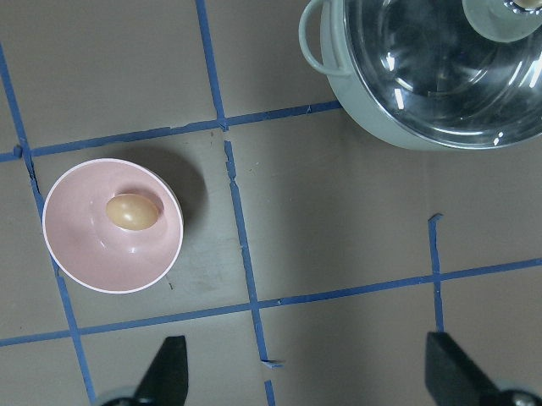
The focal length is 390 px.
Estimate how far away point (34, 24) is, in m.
0.44
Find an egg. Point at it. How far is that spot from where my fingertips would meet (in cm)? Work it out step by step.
Where the fingertips would meet: at (303, 344), depth ≈ 16.0 cm
Egg: at (130, 211), depth ≈ 45.2 cm
Forward = object depth − fingertip depth = 45.2 − 16.0 = 29.2 cm
Right of the fingertips ≈ -17.8 cm
Down from the fingertips ≈ -4.7 cm
Straight-line distance = √(forward² + right² + down²) = √(29.2² + (-17.8)² + (-4.7)²) = 34.5 cm
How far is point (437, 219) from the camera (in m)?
0.49
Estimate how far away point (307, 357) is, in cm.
52.6
